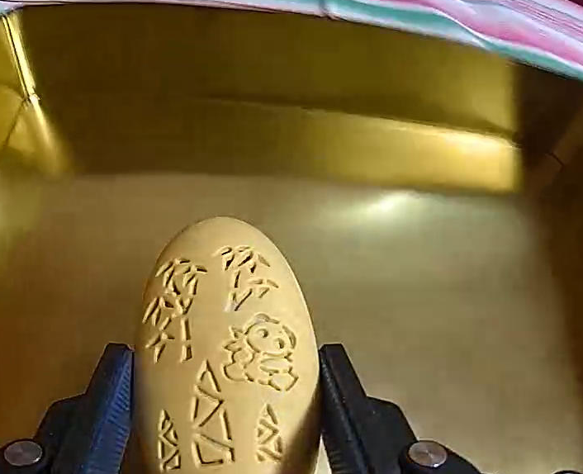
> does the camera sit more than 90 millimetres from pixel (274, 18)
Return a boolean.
True
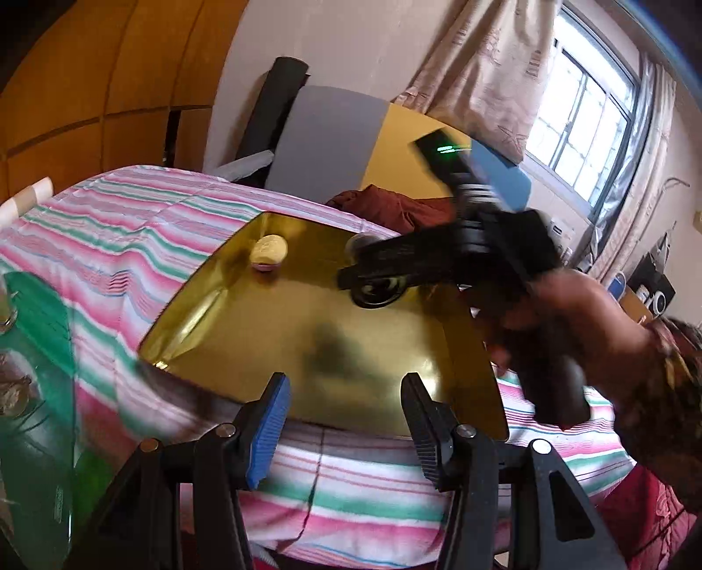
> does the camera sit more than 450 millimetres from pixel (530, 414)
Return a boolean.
False
